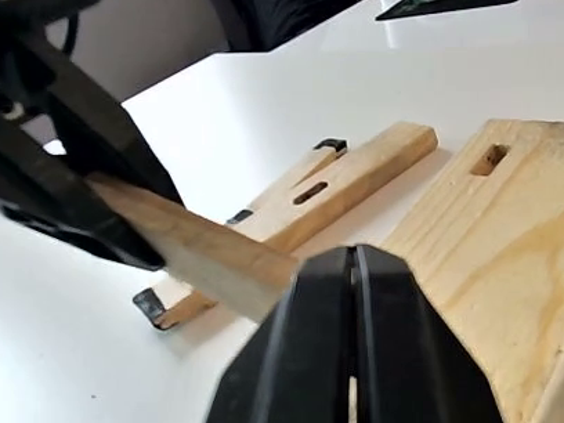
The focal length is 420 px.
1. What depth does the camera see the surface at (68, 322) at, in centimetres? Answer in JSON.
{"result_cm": 30}
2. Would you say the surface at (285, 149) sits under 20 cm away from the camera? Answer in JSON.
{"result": false}
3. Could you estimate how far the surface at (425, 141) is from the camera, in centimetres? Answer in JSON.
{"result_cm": 31}
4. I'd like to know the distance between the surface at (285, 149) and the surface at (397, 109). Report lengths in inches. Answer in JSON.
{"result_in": 5}
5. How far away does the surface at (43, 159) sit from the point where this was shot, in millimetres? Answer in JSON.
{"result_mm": 150}
